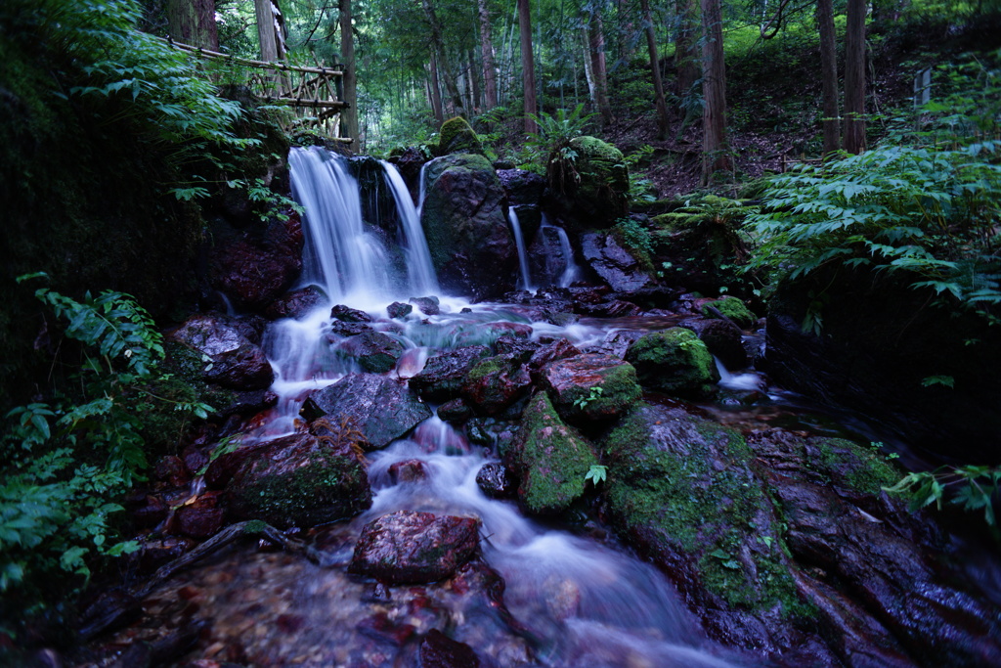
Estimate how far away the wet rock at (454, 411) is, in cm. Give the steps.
Edges: (442, 420), (463, 400)
Physical span ≈ 32.0 cm
Apparent span = √((463 − 442)² + (420 − 400)²) = 29 px
Focal length ≈ 420 px
Depth = focal length × physical span / apparent span = 420 × 32.0 / 29 = 463.4 cm
